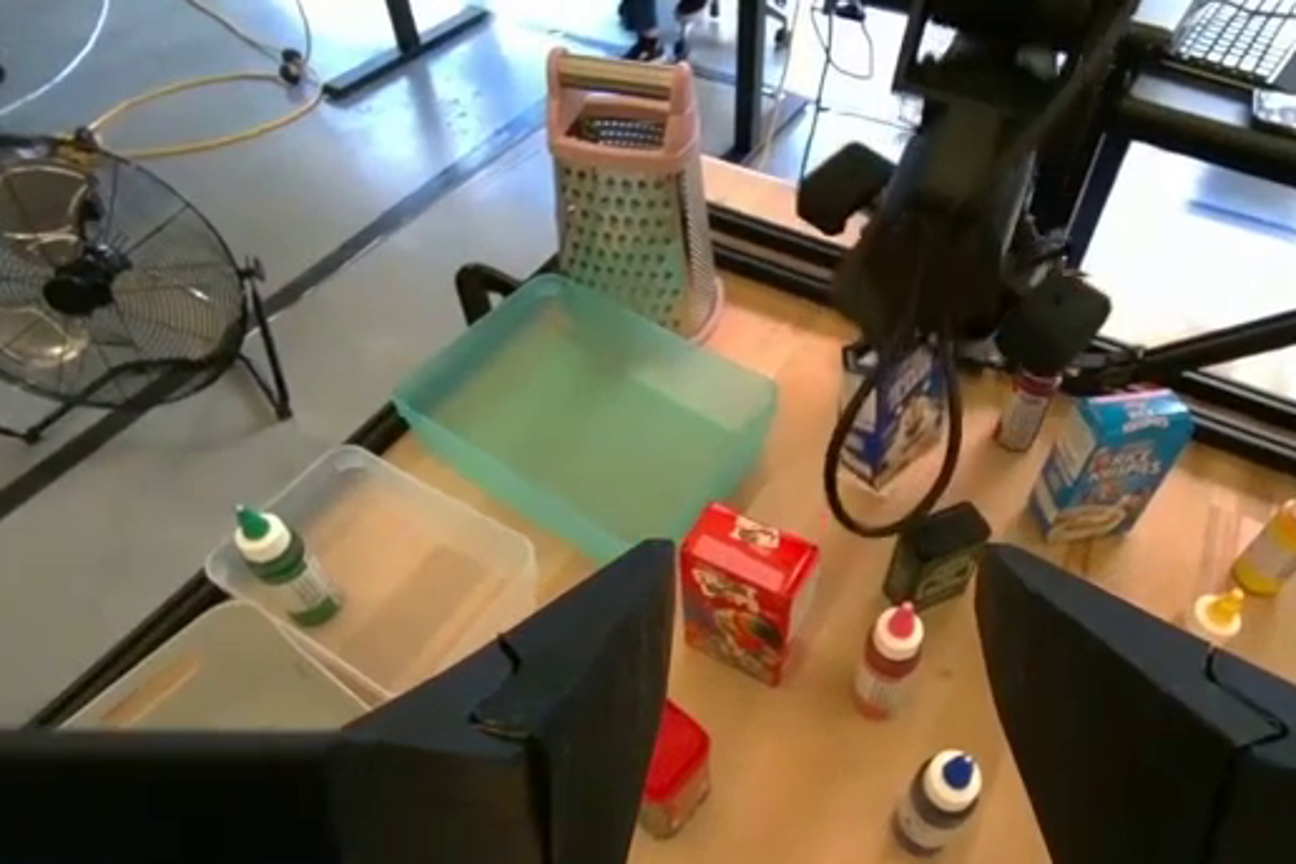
Depth comparison between the blue box at pixel [1128, 430] and the red box at pixel [749, 566]: which is farther? -> blue box
How far would I have to move to get from the red box at pixel [749, 566] to the blue box at pixel [1128, 430] in a straight line? In centimeters, please. No need to be exact. Leave out the unit. -> 28
Measure longest side of the blue box at pixel [1128, 430]. In centimeters, please. No need to be exact. Leave out the unit. -> 14
